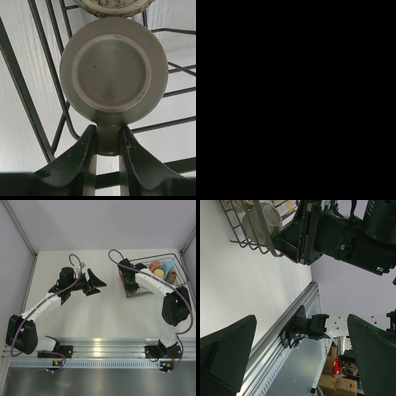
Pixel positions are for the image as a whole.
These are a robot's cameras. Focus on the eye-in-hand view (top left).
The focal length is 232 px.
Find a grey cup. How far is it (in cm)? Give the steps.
Position in the image: (113, 65)
Opposite edges: (87, 24), (140, 118)
Apparent size = √((140 − 87)² + (118 − 24)²) = 108 px
Real size ≈ 5.6 cm
Distance from the camera = focal length × real size / apparent size = 232 × 5.6 / 108 = 12.0 cm
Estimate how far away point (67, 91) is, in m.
0.119
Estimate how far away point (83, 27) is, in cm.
11.6
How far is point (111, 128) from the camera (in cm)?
12.6
